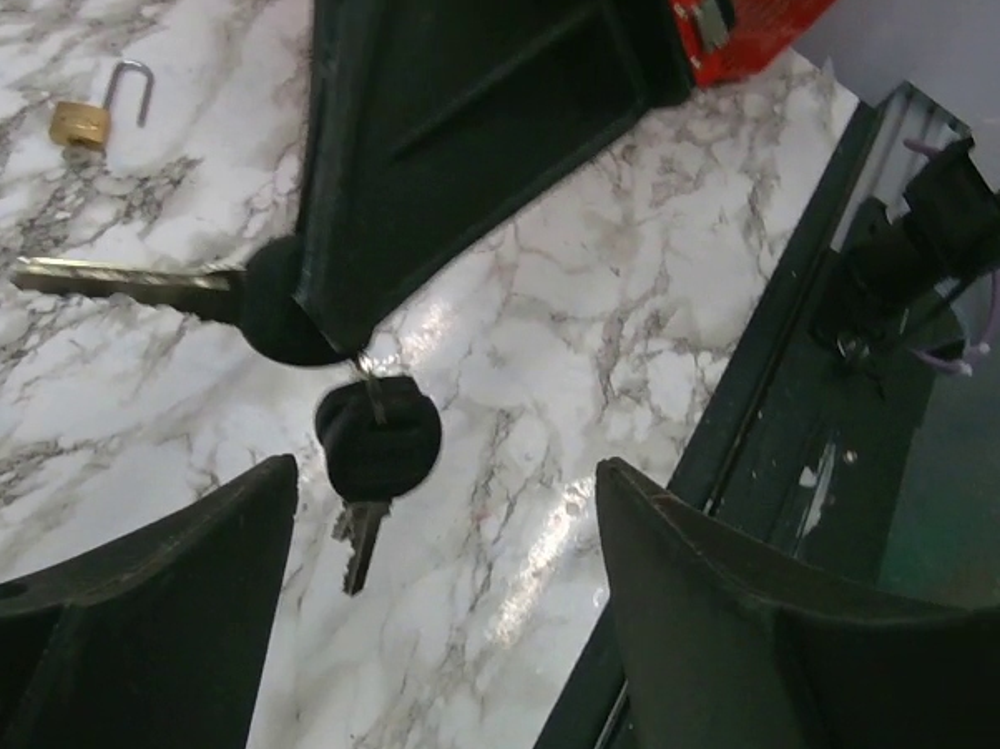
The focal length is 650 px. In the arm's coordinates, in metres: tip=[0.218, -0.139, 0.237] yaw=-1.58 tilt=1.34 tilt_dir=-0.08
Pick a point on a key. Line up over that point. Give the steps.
Key: pixel (377, 425)
Spot straight below the gripper: (444, 474)
Error right in the picture ≈ -0.017 m
Error up in the picture ≈ 0.006 m
Picture right, in the arm's axes = (cos(yaw), sin(yaw)) = (cos(-1.58), sin(-1.58)) = (-0.009, -1.000)
Picture up, in the arm's axes = (-sin(yaw), cos(yaw)) = (1.000, -0.009)
Move = error right * picture right + error up * picture up = -0.017 * (-0.009, -1.000) + 0.006 * (1.000, -0.009) = (0.006, 0.017) m
Goal = tip + move = (0.218, -0.139) + (0.006, 0.017) = (0.224, -0.122) m
Length of the move = sqrt(0.006^2 + 0.017^2) = 0.018 m
Lined up already (within 0.02 m)? 0.018 < 0.02, so yes
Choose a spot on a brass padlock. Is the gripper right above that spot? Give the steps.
Brass padlock: pixel (78, 125)
Spot straight below the gripper: (444, 474)
Error right in the picture ≈ -0.189 m
Error up in the picture ≈ 0.276 m
Picture right, in the arm's axes = (cos(yaw), sin(yaw)) = (cos(-1.58), sin(-1.58)) = (-0.009, -1.000)
Picture up, in the arm's axes = (-sin(yaw), cos(yaw)) = (1.000, -0.009)
Move = error right * picture right + error up * picture up = -0.189 * (-0.009, -1.000) + 0.276 * (1.000, -0.009) = (0.278, 0.187) m
Goal = tip + move = (0.218, -0.139) + (0.278, 0.187) = (0.496, 0.048) m
Length of the move = sqrt(0.278^2 + 0.187^2) = 0.335 m
Lined up (within 0.02 m)? 0.335 >= 0.02, so no
